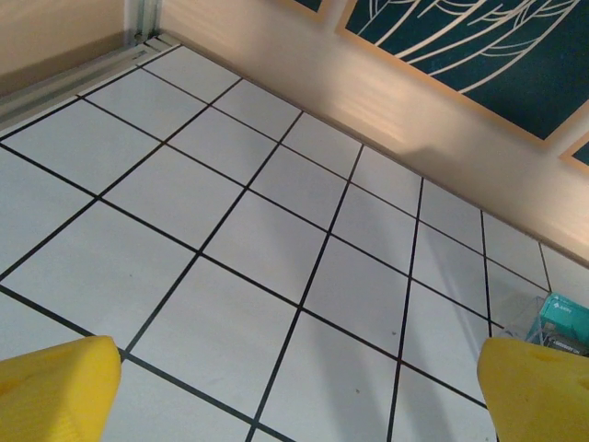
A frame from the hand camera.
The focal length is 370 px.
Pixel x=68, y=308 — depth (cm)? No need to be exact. 25 cm.
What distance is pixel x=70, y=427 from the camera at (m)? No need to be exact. 0.08 m.
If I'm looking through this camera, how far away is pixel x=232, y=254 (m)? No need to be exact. 0.33 m.
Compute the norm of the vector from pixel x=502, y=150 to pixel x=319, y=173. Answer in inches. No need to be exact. 11 in.
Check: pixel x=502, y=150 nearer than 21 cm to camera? Nope.
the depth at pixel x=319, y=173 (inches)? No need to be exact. 18 in.
